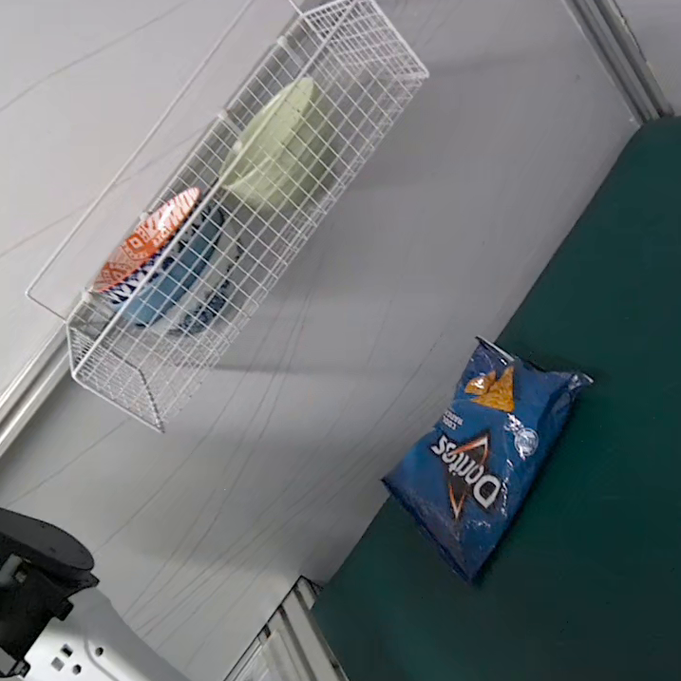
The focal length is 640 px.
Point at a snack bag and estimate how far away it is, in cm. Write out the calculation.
Pixel: (461, 478)
Endpoints: (426, 533), (534, 366)
Span in the image = √((534 - 426)² + (533 - 366)²) = 199 px
Real span ≈ 19.9 cm
Depth = focal length × real span / span in the image = 640 × 19.9 / 199 = 64.0 cm
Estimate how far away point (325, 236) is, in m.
0.719
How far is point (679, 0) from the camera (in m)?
0.702
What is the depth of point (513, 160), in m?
0.794
